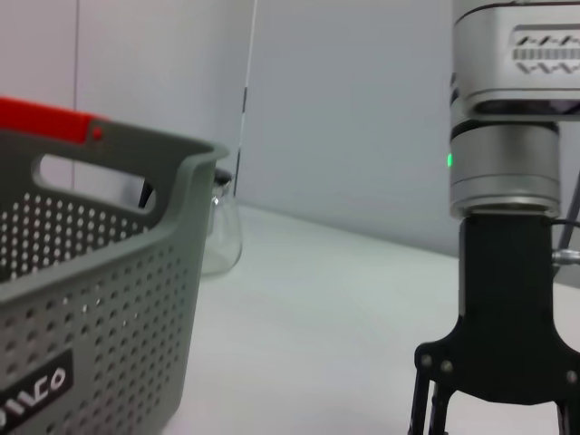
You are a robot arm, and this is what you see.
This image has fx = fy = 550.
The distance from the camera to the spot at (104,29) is 23.2in.
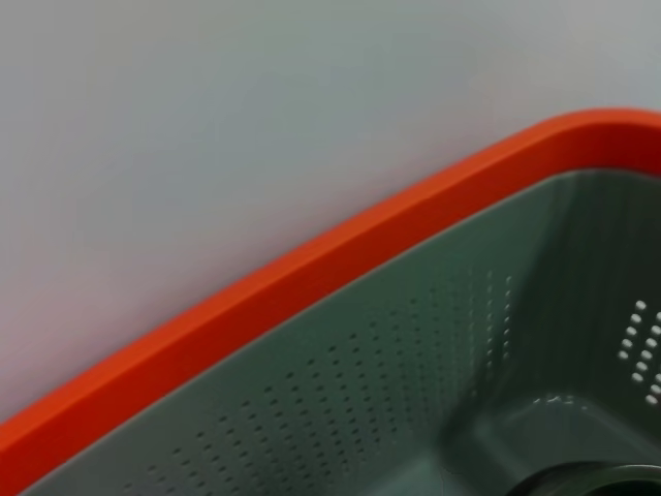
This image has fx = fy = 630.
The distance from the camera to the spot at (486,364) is 13.0in.
